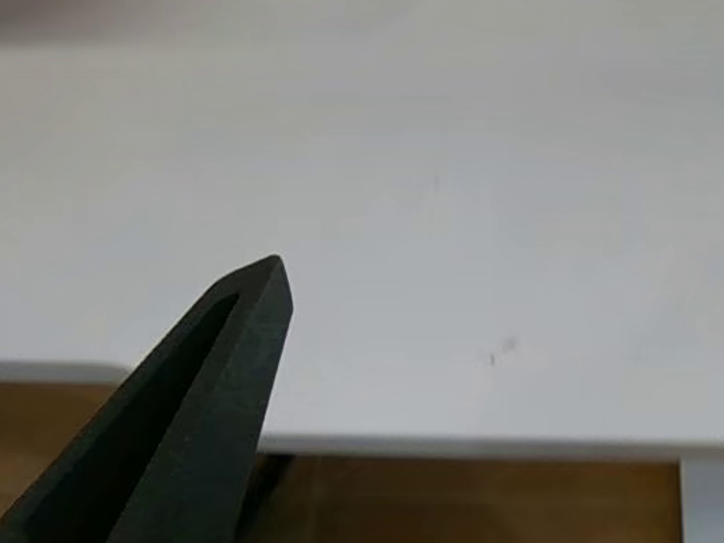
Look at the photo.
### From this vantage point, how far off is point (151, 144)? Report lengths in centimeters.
36.8

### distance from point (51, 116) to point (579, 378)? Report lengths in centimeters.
24.2

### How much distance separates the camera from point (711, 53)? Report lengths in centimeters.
34.0

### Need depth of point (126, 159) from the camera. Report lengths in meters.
0.366

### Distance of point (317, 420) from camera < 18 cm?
No.

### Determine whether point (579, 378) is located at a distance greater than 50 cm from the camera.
No.

